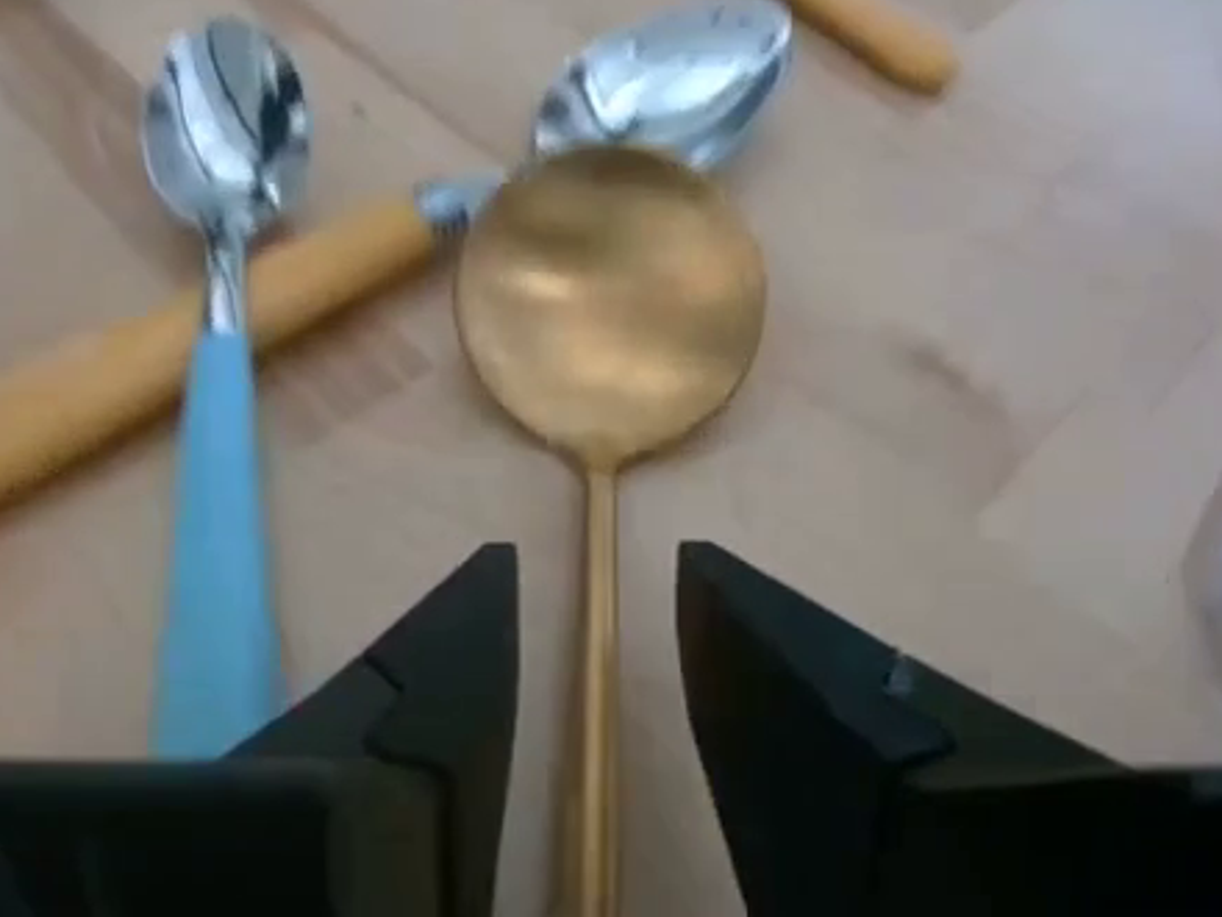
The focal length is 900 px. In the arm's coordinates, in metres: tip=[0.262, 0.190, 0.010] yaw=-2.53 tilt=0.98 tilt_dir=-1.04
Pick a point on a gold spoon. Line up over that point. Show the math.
Gold spoon: pixel (609, 287)
Spot straight below the gripper: (572, 630)
Offset right in the image ~ 0.007 m
Offset up in the image ~ 0.055 m
Image right, in the arm's axes = (cos(yaw), sin(yaw)) = (cos(-2.53), sin(-2.53)) = (-0.819, -0.574)
Image up, in the arm's axes = (-sin(yaw), cos(yaw)) = (0.574, -0.819)
Move = offset right * image right + offset up * image up = 0.007 * (-0.819, -0.574) + 0.055 * (0.574, -0.819) = (0.026, -0.049) m
Goal = tip + move = (0.262, 0.190) + (0.026, -0.049) = (0.288, 0.141) m
Length of the move = sqrt(0.026**2 + (-0.049)**2) = 0.055 m
Lined up before the move (within 0.02 m)? 0.055 >= 0.02, so no
